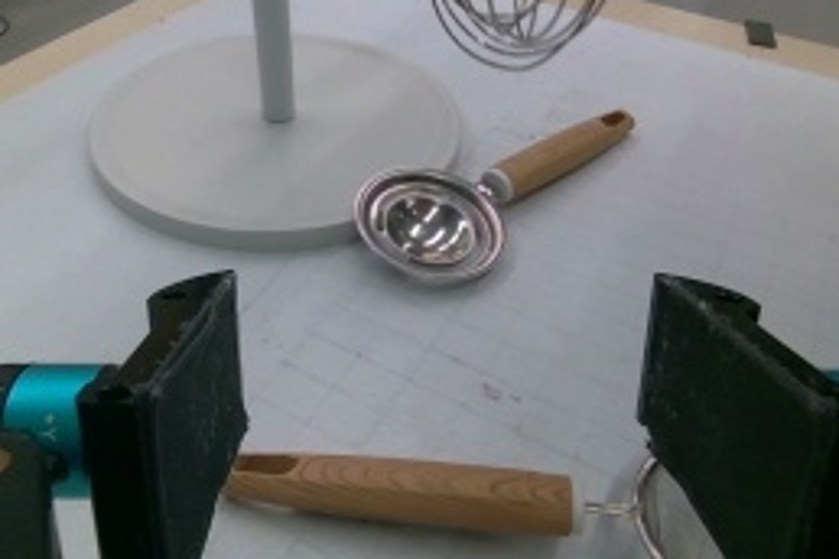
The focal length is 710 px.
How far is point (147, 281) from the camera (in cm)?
32.0
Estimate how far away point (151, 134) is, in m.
0.385
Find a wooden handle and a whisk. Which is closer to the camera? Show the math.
Wooden handle: pixel (486, 498), depth ≈ 22.3 cm
Whisk: pixel (525, 14), depth ≈ 52.1 cm
Compare the depths: 22.3 < 52.1
Closer to the camera: wooden handle
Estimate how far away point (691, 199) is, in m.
0.380
